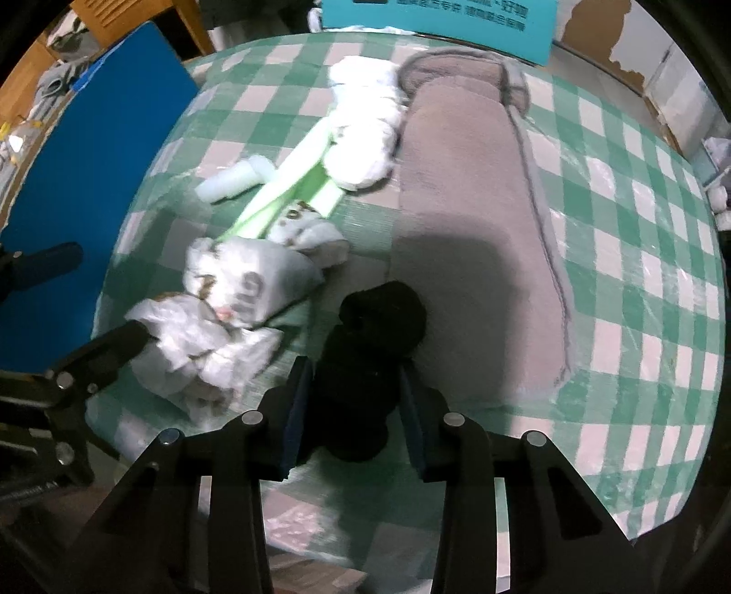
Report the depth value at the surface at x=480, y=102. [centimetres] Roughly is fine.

12 cm.

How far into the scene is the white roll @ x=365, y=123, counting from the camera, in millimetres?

136 mm.

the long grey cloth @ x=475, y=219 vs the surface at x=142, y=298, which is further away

The surface at x=142, y=298.

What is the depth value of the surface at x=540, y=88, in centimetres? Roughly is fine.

16 cm.

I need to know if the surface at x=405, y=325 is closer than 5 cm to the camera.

No.

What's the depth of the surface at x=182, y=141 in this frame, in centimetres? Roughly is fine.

17 cm.

